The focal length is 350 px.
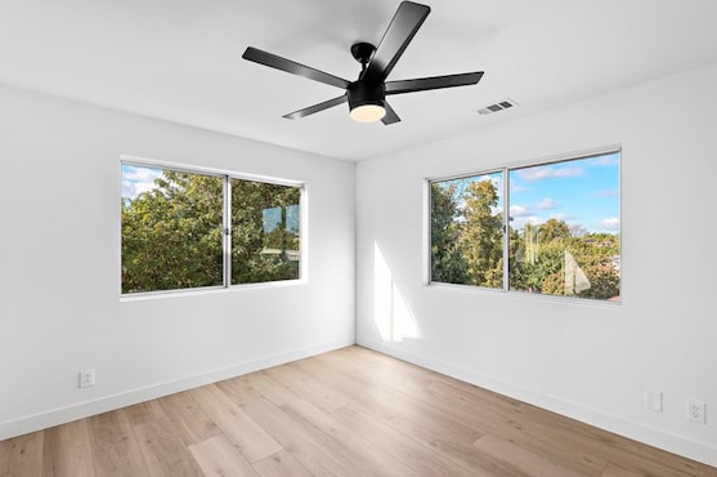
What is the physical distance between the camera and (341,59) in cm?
214

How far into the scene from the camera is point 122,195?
3115 mm

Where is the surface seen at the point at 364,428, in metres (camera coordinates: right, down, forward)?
(0.05, 1.41, 2.57)

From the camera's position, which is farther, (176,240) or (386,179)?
(386,179)

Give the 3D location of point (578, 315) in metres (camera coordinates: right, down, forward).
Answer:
(1.71, 0.60, 2.63)

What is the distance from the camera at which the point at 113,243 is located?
2.97 m

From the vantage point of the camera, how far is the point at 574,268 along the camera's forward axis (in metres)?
2.78

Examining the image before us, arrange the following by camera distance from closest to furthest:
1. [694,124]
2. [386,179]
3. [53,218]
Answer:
[694,124] → [53,218] → [386,179]

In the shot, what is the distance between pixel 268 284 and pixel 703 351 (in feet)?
12.2

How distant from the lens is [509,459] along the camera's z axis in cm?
215

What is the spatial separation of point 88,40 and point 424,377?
3.61 m

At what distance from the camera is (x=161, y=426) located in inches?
105

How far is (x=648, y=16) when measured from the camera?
166cm

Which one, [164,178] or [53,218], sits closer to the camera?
[53,218]

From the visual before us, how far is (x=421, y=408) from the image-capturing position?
2863mm

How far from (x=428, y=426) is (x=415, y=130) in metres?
2.58

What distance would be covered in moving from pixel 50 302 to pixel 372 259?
302 centimetres

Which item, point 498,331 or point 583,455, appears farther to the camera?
point 498,331

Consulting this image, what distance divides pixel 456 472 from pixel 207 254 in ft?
9.39

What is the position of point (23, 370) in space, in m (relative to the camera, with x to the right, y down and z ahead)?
(-2.37, 0.94, 2.60)

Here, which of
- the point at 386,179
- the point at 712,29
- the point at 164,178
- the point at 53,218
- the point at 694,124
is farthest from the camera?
the point at 386,179

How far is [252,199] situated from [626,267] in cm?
347

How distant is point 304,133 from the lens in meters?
3.50
